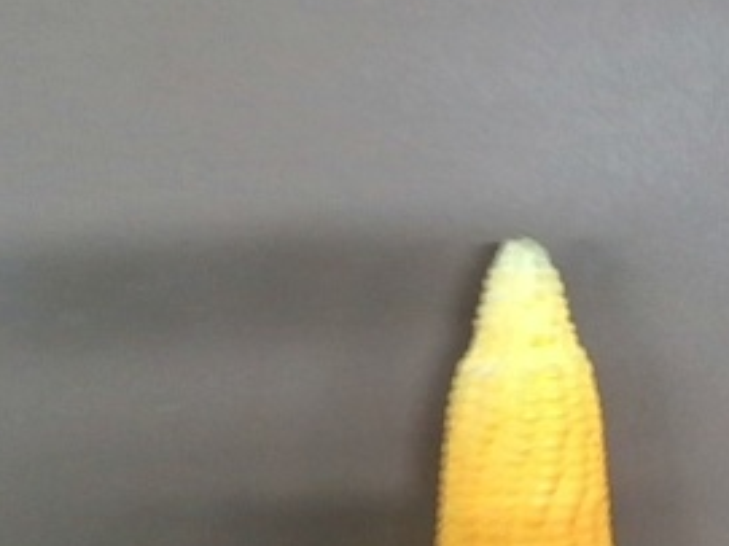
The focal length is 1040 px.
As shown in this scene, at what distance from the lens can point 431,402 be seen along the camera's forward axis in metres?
0.292

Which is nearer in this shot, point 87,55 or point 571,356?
point 571,356

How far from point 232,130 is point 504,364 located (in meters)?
0.100

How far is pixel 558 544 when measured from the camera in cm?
24.3

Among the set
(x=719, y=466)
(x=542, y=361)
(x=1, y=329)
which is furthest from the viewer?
(x=1, y=329)

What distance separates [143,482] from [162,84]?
4.32 inches

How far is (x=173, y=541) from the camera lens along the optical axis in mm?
305

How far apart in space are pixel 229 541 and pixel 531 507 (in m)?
0.099

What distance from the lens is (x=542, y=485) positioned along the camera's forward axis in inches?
9.56

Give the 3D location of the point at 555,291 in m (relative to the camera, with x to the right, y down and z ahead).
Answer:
(0.049, 0.005, 0.264)

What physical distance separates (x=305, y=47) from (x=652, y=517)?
16.2 cm

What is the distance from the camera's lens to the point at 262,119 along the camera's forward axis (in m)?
0.292

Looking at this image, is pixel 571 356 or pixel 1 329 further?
pixel 1 329

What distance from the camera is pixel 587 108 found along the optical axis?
0.916 ft

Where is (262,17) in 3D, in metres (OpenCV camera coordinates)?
(-0.026, -0.068, 0.289)

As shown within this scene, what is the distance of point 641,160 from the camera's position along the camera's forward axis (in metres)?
0.278

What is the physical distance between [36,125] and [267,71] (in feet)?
0.208

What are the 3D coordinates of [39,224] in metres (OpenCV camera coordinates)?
(-0.086, -0.013, 0.302)

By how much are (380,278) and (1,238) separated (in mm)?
103

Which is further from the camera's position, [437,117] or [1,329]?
[1,329]

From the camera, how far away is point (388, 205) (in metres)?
0.289

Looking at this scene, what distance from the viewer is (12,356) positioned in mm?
306

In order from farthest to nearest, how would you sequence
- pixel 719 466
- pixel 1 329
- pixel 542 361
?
pixel 1 329
pixel 719 466
pixel 542 361
